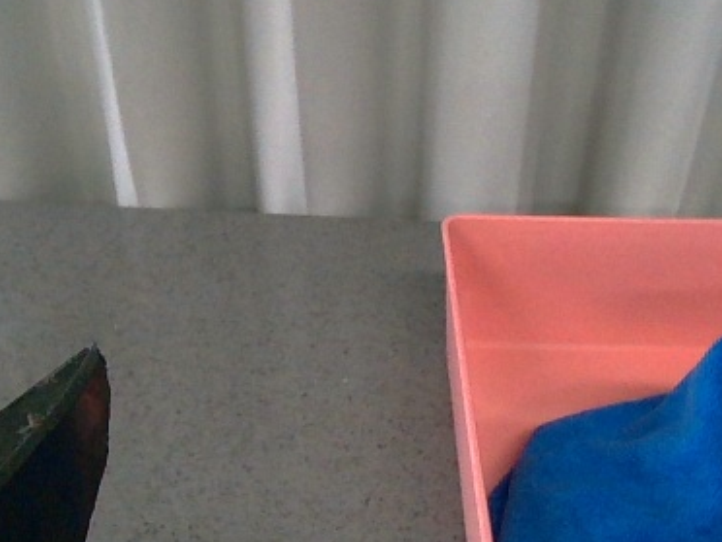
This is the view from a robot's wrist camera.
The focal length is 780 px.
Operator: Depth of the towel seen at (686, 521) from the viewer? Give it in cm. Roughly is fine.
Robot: 35
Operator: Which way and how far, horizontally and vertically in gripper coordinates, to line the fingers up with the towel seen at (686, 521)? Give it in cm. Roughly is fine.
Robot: right 14; down 23
